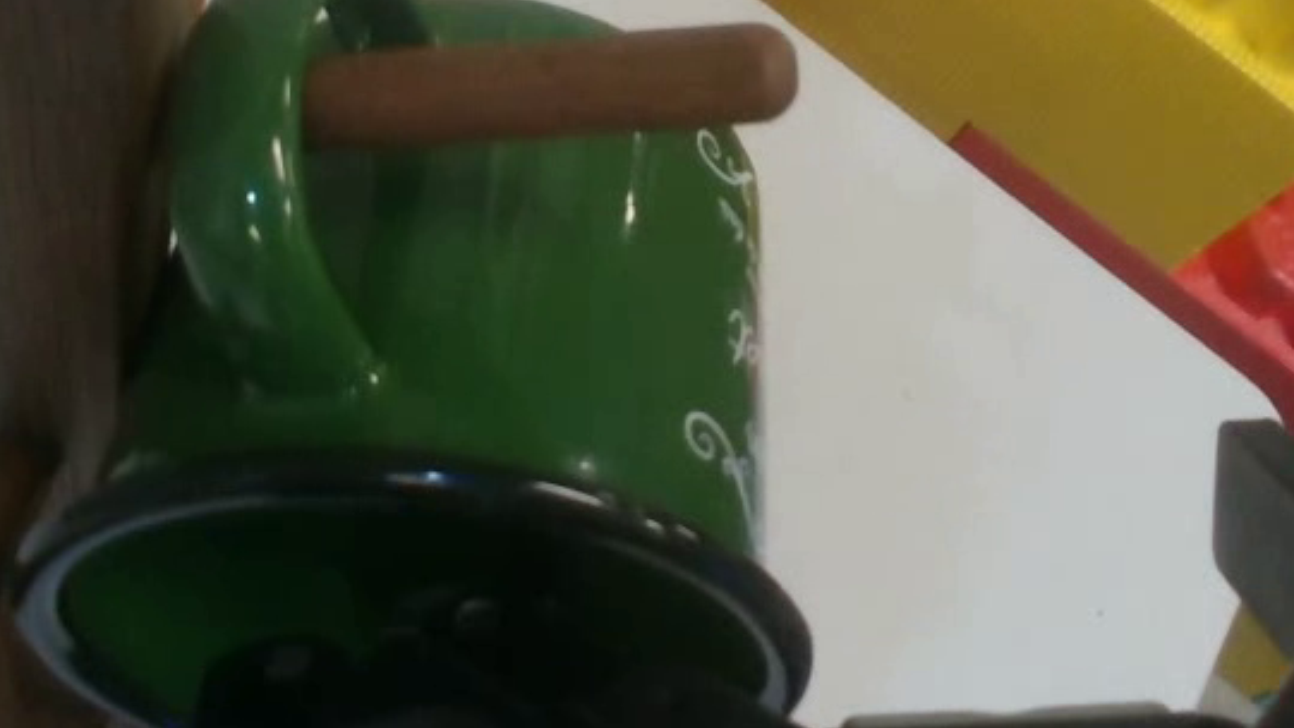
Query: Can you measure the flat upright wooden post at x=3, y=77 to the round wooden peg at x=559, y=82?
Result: 2 inches
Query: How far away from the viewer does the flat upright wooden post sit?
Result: 5 inches
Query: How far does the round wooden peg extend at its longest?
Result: 2 inches
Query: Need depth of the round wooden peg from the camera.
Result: 5 inches
